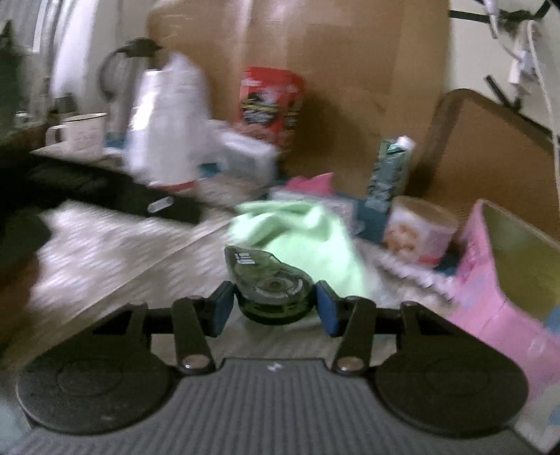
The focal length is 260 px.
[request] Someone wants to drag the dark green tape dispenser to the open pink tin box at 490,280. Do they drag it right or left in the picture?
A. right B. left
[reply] A. right
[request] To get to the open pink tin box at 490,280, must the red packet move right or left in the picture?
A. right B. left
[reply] A. right
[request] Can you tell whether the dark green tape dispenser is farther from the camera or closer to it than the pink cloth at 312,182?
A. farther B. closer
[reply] B. closer
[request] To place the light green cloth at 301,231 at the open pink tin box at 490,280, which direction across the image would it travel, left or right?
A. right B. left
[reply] A. right
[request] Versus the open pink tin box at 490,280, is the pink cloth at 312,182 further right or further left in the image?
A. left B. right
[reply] A. left
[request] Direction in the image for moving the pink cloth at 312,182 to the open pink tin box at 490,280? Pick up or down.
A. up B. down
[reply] B. down
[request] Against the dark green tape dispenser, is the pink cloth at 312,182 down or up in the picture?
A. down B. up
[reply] B. up
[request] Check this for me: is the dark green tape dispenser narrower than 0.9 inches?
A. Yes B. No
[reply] B. No
